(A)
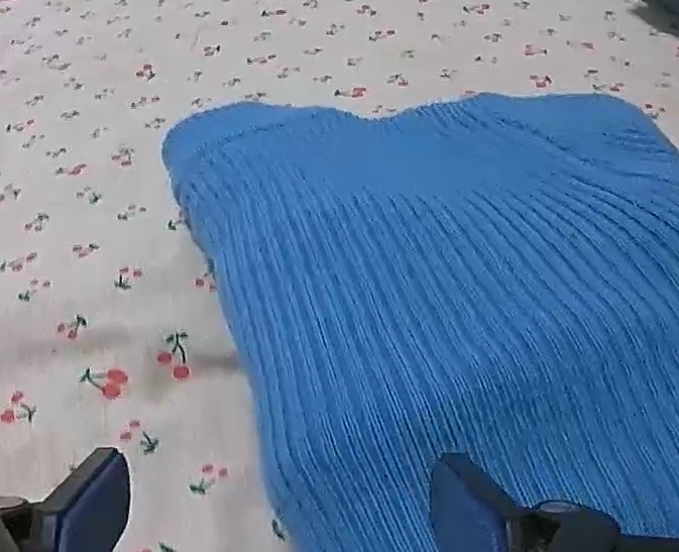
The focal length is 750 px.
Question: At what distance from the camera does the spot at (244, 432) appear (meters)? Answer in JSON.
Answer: {"value_m": 0.258}

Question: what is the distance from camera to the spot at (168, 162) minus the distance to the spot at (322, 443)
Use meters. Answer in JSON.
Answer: {"value_m": 0.128}

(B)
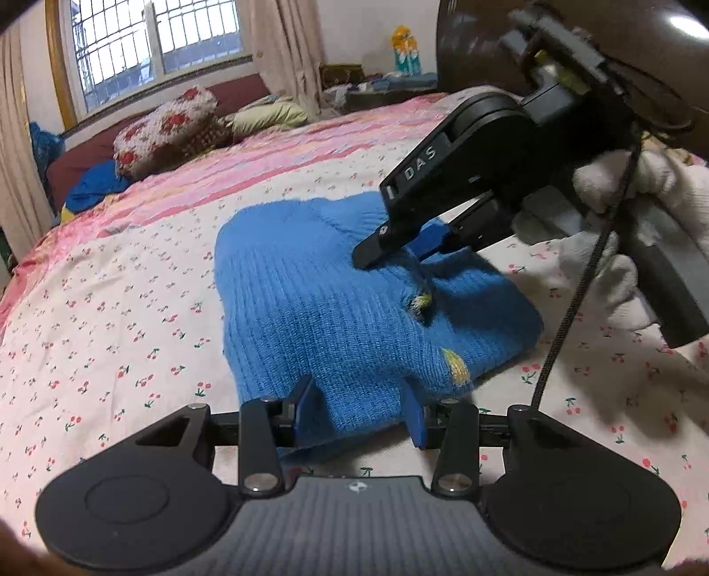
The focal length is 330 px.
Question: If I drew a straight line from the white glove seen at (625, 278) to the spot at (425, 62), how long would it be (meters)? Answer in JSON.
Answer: {"value_m": 2.043}

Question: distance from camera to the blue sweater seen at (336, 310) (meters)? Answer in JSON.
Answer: {"value_m": 0.172}

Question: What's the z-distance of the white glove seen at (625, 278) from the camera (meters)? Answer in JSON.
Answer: {"value_m": 0.107}

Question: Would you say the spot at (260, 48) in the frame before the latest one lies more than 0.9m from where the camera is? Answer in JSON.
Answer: {"value": false}

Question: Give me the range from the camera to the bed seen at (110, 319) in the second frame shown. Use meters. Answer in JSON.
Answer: {"value_m": 0.294}

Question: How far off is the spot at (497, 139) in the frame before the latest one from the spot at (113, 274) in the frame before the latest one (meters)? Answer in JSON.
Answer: {"value_m": 0.167}

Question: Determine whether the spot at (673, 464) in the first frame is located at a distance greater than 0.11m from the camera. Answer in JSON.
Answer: {"value": true}

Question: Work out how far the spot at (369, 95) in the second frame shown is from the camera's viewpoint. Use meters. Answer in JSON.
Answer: {"value_m": 1.551}

